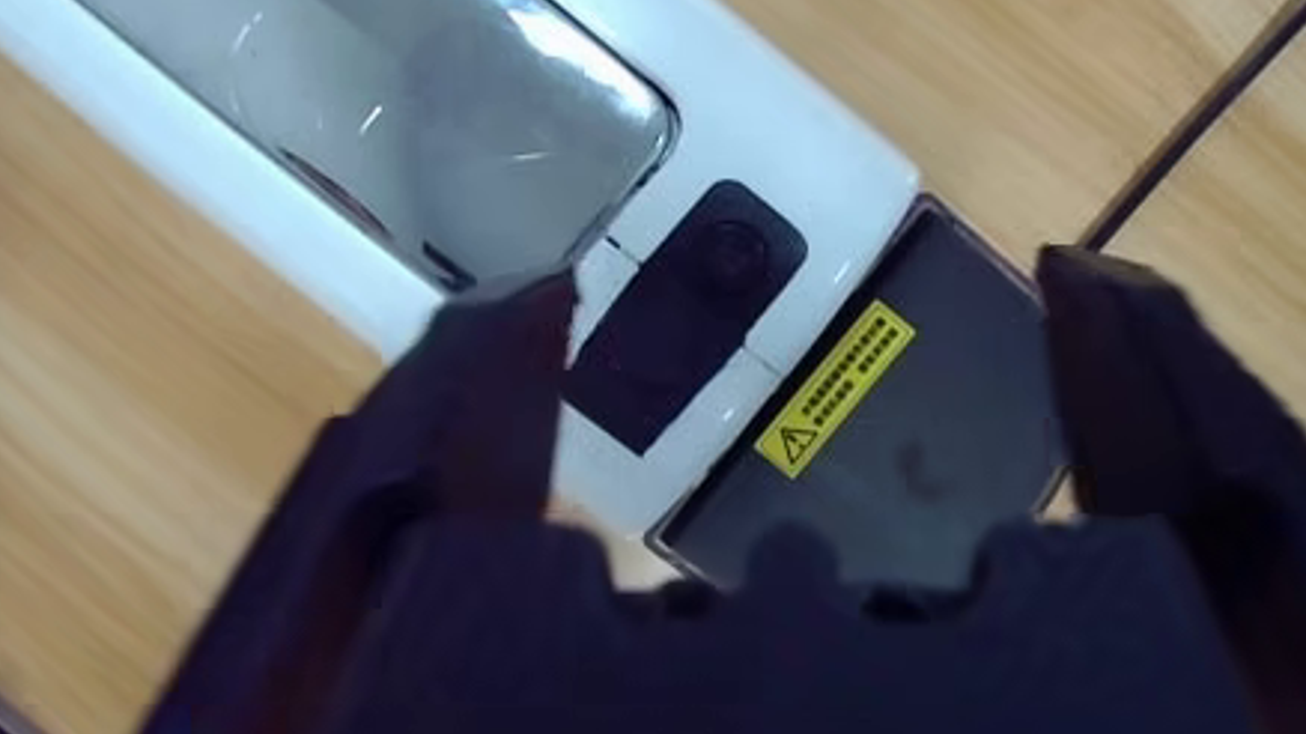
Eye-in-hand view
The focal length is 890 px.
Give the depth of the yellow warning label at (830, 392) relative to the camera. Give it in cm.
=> 20.4 centimeters.
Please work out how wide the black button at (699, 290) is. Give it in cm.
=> 2.1 centimeters.
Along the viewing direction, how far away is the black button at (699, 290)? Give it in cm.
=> 15.1 centimeters.
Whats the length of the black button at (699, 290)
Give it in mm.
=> 48 millimeters.
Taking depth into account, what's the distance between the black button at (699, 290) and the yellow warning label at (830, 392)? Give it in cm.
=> 6.3 centimeters.
